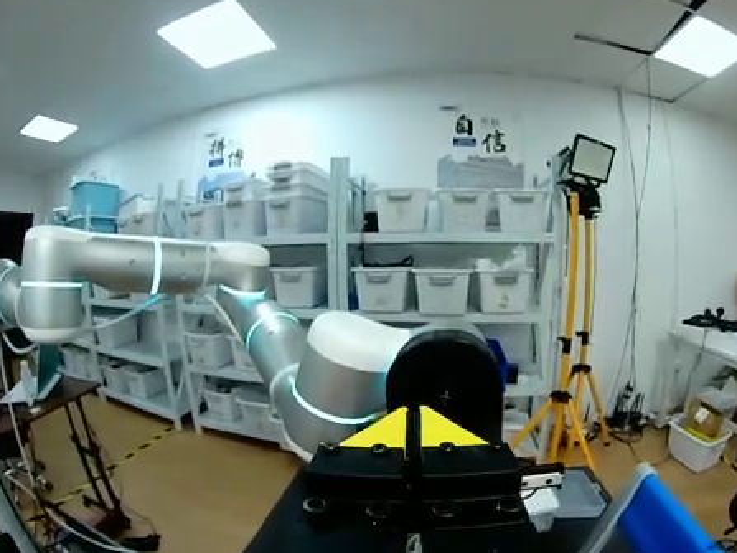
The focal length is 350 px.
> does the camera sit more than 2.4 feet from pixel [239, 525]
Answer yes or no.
Yes.
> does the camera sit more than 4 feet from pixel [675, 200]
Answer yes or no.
Yes.
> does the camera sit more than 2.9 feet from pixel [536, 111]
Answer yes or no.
Yes.
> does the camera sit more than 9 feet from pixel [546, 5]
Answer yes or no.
No.
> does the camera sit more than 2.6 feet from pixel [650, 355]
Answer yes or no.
Yes.
